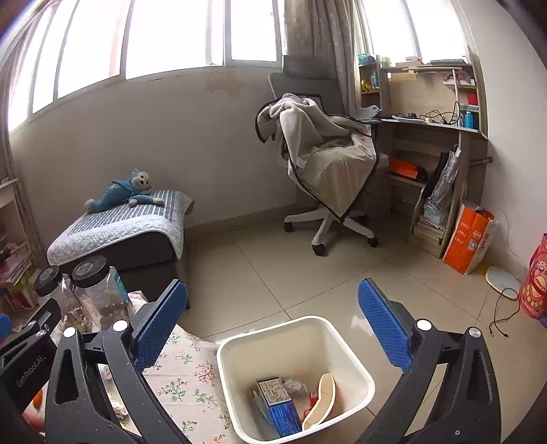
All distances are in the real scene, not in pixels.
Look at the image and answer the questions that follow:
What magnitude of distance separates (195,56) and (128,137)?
0.628 metres

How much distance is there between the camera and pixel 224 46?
35.82 inches

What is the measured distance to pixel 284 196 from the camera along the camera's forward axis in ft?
4.777

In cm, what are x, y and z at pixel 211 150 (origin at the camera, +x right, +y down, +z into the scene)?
(-36.1, -42.6, 113.7)

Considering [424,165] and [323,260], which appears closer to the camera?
[323,260]

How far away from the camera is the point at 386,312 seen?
7.7 cm

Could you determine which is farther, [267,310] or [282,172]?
[282,172]

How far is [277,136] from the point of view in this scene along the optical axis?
1093 millimetres

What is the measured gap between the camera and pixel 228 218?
132.8 centimetres

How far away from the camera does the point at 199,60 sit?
935 mm

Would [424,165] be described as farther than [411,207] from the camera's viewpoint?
No

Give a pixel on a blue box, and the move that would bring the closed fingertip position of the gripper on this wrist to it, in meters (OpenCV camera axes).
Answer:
(279,401), offset (0.011, 0.360, 0.216)

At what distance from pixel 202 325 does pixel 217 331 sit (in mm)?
63

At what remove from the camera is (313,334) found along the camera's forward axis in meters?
0.384

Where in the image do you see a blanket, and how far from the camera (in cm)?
(328, 157), 81.2 cm

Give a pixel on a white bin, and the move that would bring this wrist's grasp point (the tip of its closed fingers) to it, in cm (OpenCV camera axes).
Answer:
[342, 342], offset (12.0, 17.4, 18.9)

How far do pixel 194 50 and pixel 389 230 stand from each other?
5.530 ft

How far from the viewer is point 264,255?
1073 millimetres

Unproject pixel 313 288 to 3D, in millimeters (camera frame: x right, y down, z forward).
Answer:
(163, 269, 833)

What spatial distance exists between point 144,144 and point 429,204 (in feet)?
5.220
